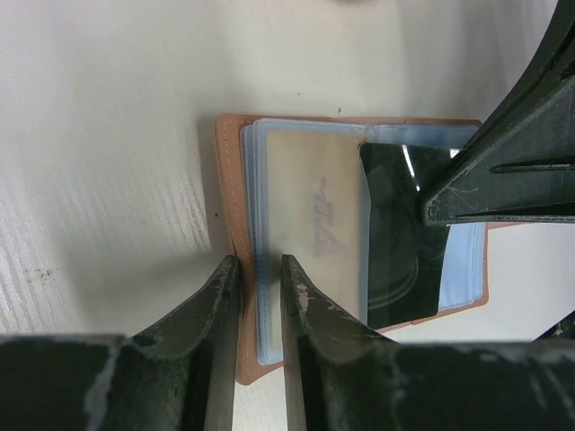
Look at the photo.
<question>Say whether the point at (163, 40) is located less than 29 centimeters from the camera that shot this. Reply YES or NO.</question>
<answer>YES</answer>
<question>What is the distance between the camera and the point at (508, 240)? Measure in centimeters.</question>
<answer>24</answer>
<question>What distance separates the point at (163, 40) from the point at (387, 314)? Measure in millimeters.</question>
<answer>150</answer>
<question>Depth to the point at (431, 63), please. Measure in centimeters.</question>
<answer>20</answer>
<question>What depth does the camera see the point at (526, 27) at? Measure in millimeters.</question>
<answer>242</answer>
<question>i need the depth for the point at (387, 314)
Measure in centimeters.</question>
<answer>18</answer>
